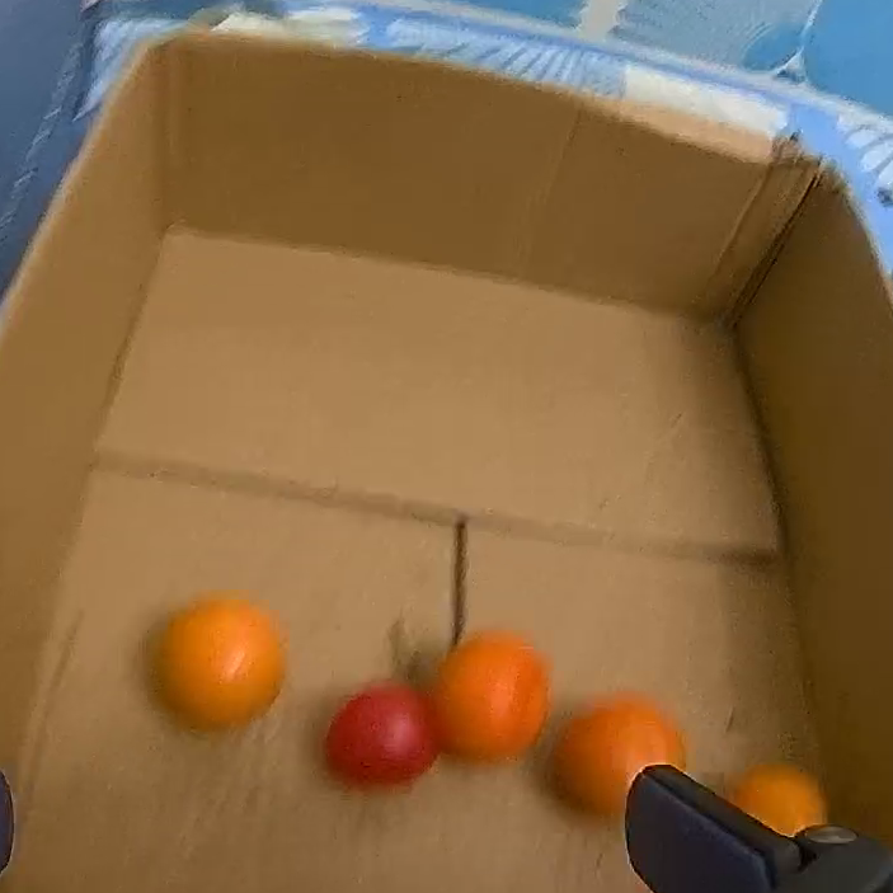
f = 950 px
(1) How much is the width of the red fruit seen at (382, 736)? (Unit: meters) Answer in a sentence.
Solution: Side to side, the width of the red fruit seen at (382, 736) is about 0.032 meters.
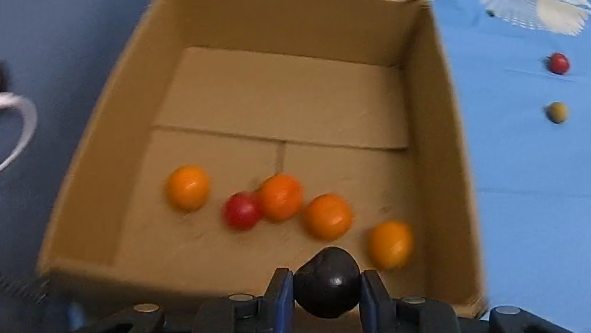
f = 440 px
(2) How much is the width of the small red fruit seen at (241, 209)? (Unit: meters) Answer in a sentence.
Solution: Side to side, the width of the small red fruit seen at (241, 209) is about 0.032 meters.
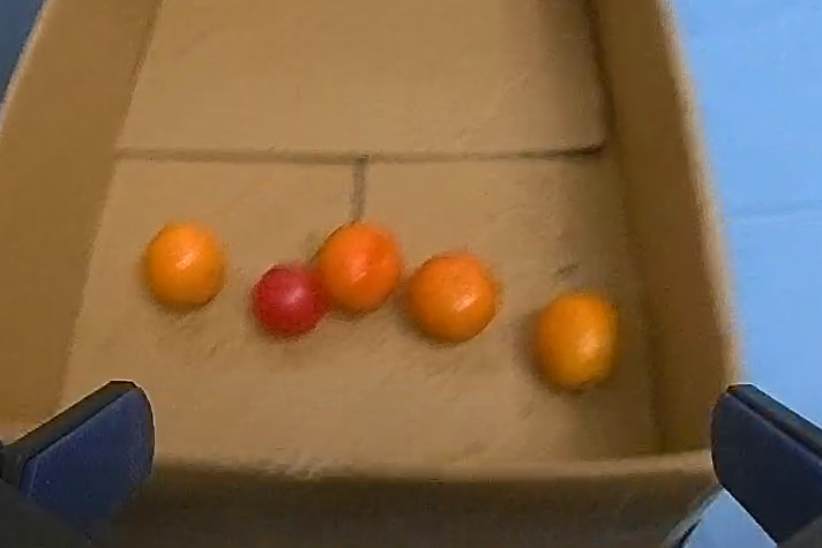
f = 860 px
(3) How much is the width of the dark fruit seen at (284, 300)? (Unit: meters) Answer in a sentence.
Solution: Side to side, the width of the dark fruit seen at (284, 300) is about 0.031 meters.
